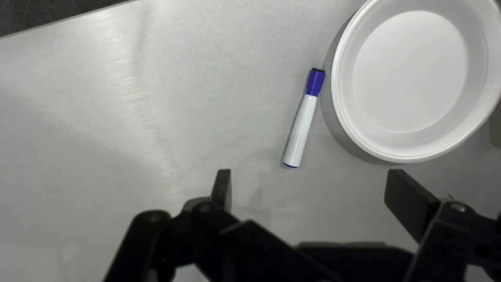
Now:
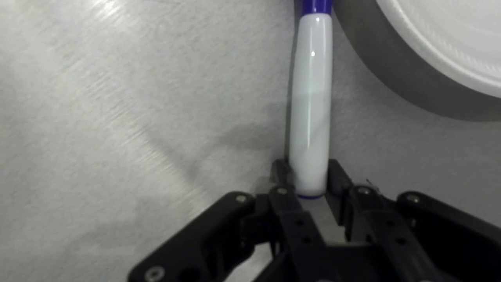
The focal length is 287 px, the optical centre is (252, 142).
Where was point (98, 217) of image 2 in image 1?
[189, 151]
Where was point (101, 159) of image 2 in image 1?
[201, 126]
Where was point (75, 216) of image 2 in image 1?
[179, 148]
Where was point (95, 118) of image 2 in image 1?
[206, 108]
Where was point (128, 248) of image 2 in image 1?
[196, 169]
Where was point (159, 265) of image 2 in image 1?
on the gripper
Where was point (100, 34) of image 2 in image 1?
[222, 76]
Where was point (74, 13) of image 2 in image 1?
[216, 65]
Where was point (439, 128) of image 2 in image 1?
[349, 158]
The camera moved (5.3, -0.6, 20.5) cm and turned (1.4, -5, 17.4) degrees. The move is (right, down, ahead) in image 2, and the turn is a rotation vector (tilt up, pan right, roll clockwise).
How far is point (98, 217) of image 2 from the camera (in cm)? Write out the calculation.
Same point in image 1: (189, 151)
Lens distortion: small
With the camera's turn undone = (189, 151) rotated by (-1.4, 5, -17.4) degrees = (221, 172)
Parallax in x = 221 - 98 = 123 px
Pixels from centre = 221 - 252 = -31 px
Depth = (focal length * move right - pixels from centre * move ahead) / parallax = (287 * 5.3 - (-31) * 20.5) / 123 = (1521.1 - (-635.5)) / 123 = 2156.6 / 123 = 17.5 cm
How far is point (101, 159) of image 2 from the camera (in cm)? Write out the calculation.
Same point in image 1: (201, 126)
Lens distortion: small
With the camera's turn undone = (201, 126) rotated by (-1.4, 5, -17.4) degrees = (225, 145)
Parallax in x = 225 - 101 = 124 px
Pixels from centre = 225 - 252 = -27 px
Depth = (focal length * move right - pixels from centre * move ahead) / parallax = (287 * 5.3 - (-27) * 20.5) / 124 = (1521.1 - (-553.5)) / 124 = 2074.6 / 124 = 16.7 cm
